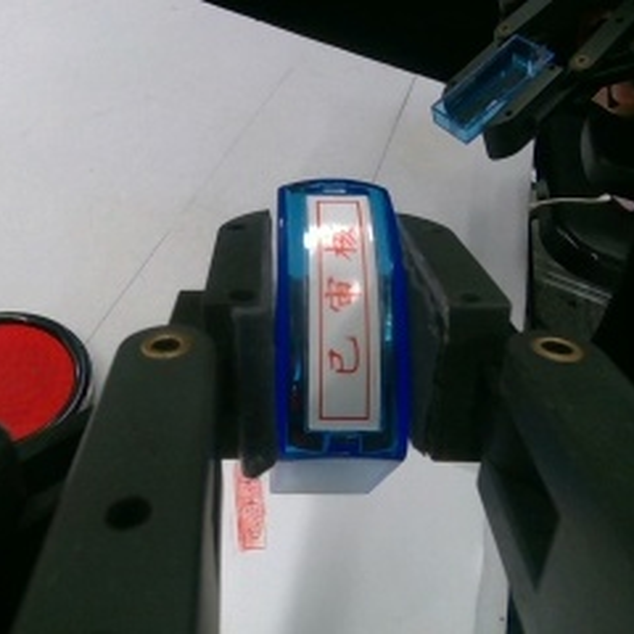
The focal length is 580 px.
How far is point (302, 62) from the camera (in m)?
0.455
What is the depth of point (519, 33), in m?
0.256
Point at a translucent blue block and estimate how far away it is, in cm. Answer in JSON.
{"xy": [487, 88], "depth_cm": 25.0}
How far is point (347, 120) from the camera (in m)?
0.414
